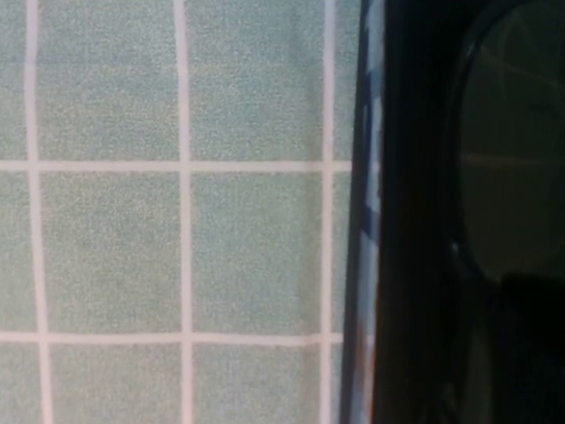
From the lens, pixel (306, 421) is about 20 cm away.
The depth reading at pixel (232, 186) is 19 cm.
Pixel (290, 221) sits 20 cm from the camera.
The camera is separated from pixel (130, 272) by 20 cm.
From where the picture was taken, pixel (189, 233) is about 20 cm away.
